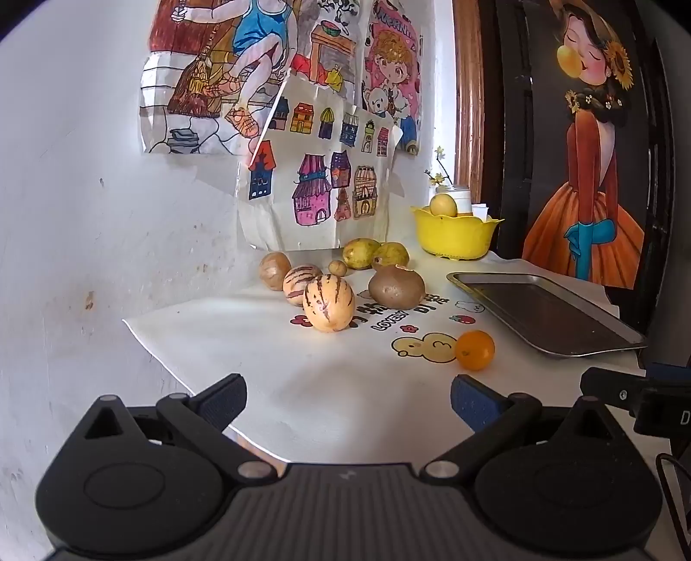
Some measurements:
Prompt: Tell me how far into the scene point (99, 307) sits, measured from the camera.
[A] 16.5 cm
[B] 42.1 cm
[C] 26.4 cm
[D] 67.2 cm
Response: C

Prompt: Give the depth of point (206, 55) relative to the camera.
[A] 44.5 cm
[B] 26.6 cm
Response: B

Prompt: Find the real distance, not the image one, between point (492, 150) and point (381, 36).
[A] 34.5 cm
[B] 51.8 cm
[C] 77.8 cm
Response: B

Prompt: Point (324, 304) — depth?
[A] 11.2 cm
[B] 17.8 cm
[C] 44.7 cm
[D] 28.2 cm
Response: D

